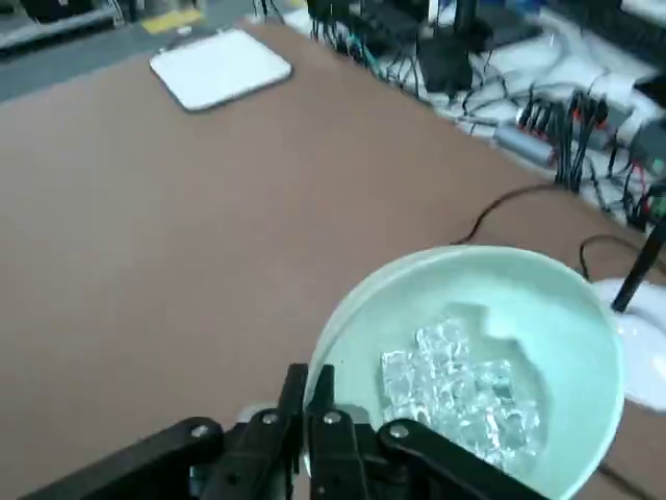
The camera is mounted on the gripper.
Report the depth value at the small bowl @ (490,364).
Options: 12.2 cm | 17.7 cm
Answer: 17.7 cm
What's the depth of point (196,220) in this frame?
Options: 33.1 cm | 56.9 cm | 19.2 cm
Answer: 56.9 cm
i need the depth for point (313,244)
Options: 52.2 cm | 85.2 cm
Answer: 52.2 cm
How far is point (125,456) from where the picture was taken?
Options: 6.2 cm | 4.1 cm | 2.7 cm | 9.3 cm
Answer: 9.3 cm
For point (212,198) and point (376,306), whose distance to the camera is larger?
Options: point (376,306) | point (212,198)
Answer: point (212,198)
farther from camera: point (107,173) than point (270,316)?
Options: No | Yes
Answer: Yes
